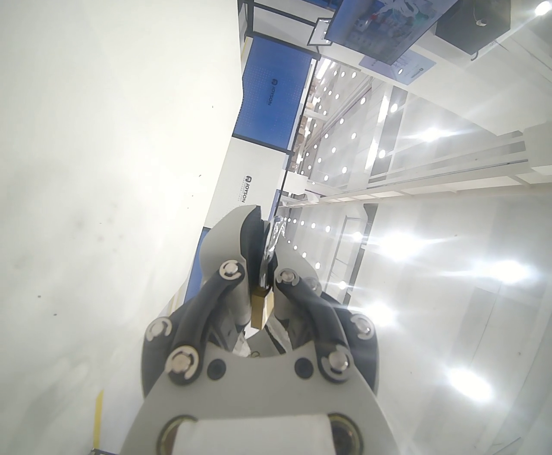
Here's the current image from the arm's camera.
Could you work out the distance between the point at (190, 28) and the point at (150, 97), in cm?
approx 9.9 cm
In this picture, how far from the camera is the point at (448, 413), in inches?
Maybe 133.2 in.
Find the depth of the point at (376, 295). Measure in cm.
Roughly 552.9 cm from the viewpoint.
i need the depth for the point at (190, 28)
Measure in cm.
About 20.7 cm from the camera.
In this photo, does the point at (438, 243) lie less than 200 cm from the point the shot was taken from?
no
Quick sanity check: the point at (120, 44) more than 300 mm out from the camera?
no
